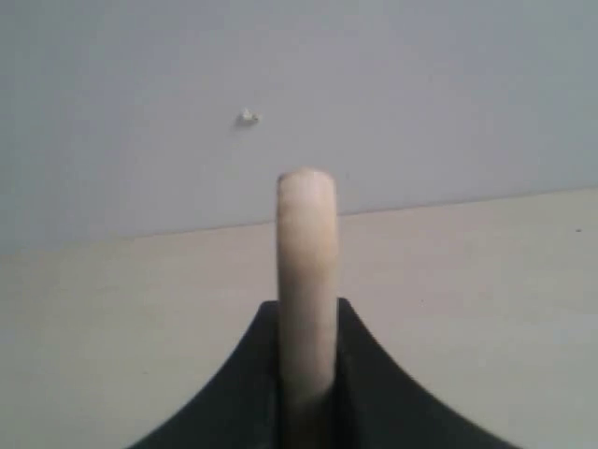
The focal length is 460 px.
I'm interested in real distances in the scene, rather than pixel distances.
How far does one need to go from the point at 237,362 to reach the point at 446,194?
399 millimetres

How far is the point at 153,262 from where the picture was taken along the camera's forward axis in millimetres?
513

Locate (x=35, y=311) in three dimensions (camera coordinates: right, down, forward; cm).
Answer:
(-27.8, 11.1, 49.2)

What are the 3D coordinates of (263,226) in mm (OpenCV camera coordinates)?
(-38, 22, 515)

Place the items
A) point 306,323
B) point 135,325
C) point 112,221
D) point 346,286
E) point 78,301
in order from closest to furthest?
point 306,323 < point 346,286 < point 135,325 < point 78,301 < point 112,221

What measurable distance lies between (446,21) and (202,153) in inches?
10.50

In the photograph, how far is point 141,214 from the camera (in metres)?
0.556

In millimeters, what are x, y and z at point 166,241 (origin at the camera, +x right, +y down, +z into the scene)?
(-155, 41, 546)

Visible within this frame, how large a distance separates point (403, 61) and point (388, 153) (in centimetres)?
8.8

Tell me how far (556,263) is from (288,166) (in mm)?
254

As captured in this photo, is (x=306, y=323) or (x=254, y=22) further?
(x=254, y=22)

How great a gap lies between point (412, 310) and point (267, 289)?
0.133m

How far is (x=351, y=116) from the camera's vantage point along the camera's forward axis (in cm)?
43.0

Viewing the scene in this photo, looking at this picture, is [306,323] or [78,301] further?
[78,301]

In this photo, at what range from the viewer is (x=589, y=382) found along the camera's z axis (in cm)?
26.4

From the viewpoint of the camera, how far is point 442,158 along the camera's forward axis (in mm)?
433

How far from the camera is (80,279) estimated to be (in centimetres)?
52.4

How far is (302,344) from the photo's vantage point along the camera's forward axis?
0.085m

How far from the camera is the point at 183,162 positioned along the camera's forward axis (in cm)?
50.1

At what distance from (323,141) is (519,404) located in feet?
0.905

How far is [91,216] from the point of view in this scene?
0.577 metres

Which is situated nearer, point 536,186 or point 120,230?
point 536,186

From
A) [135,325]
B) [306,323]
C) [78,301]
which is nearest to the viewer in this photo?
[306,323]
